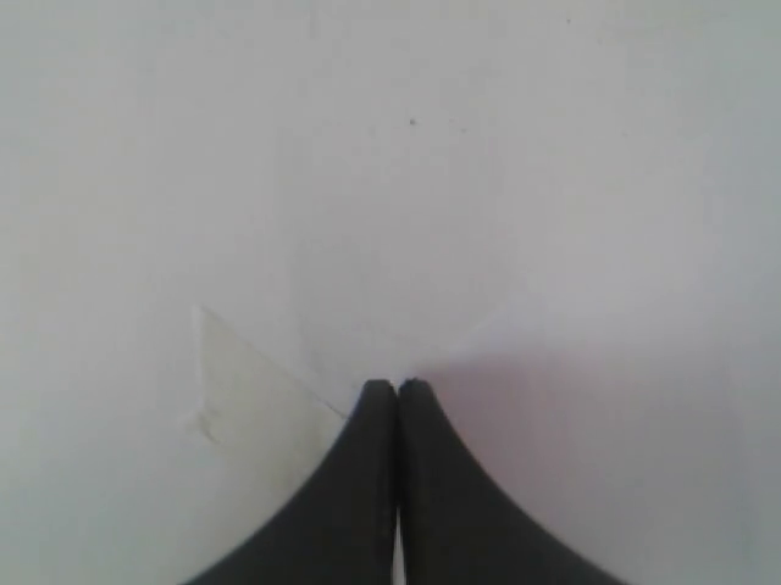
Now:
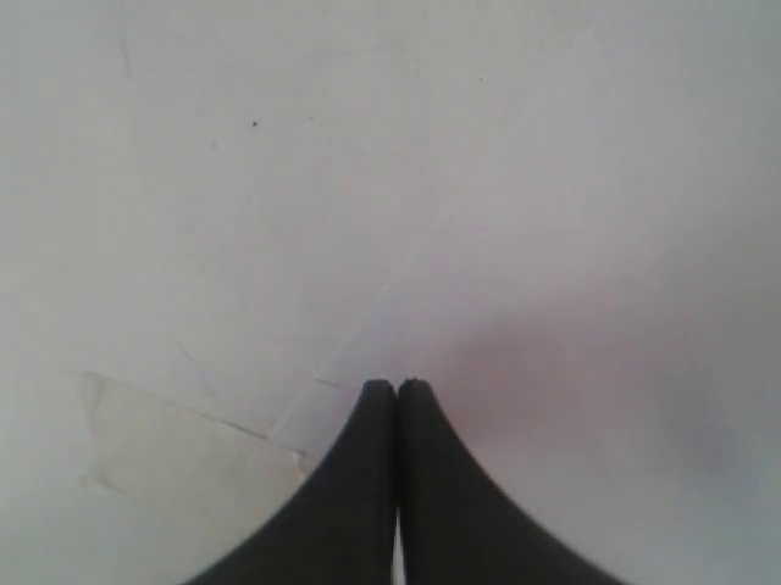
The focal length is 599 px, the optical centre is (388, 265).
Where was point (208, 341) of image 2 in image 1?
[321, 314]
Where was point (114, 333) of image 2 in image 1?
[239, 282]
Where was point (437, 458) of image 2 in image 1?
on the gripper
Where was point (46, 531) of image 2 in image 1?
[131, 456]
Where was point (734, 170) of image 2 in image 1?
out of view
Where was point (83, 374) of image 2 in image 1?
[202, 313]
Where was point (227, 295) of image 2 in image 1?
[349, 275]
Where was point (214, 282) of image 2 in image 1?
[340, 259]
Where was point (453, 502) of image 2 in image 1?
on the gripper
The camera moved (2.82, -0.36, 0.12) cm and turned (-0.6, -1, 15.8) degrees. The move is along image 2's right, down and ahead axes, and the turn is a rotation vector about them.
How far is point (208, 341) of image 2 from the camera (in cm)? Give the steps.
Same point in image 1: (321, 314)
Lens distortion: small
Corrected for the turn = (321, 314) rotated by (0.6, 1, -15.8) degrees = (346, 323)
Shift in x = 346 - 208 = 138 px
Pixels from centre = 346 - 388 = -42 px
Depth = (focal length × move right - pixels from centre × move ahead) / shift = (599 × 2.82 - (-42) × 0.12) / 138 = (1689.18 - (-5.04)) / 138 = 1694.22 / 138 = 12.3 cm
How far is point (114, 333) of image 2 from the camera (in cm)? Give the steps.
Same point in image 1: (239, 282)
Lens distortion: small
Corrected for the turn = (239, 282) rotated by (0.6, 1, -15.8) degrees = (259, 314)
Shift in x = 259 - 114 = 145 px
Pixels from centre = 259 - 388 = -129 px
Depth = (focal length × move right - pixels from centre × move ahead) / shift = (599 × 2.82 - (-129) × 0.12) / 145 = (1689.18 - (-15.48)) / 145 = 1704.66 / 145 = 11.8 cm
